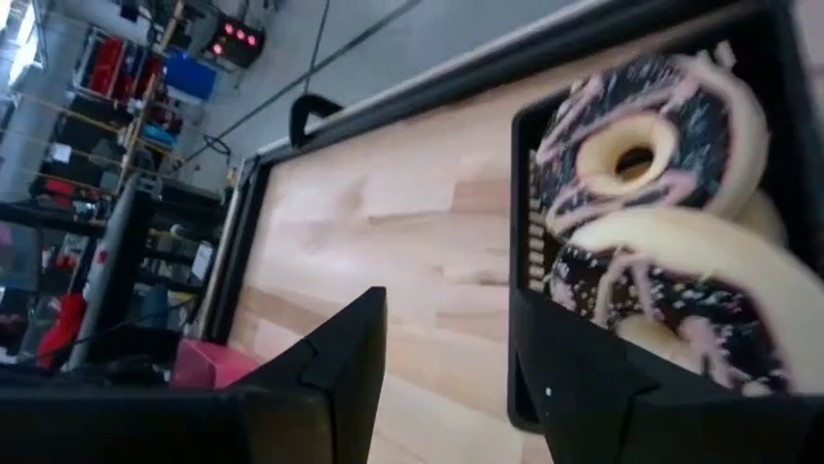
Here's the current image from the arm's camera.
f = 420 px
Prompt: How deep is the doughnuts located at (644,142) relative to the fingertips, in the gripper's pointing direction? (in centimeters)
Response: 6.3 cm

Prompt: What side-to-side motion aligns the claw with the doughnuts located at (644,142)? (in centimeters)
Response: 7.7 cm to the right

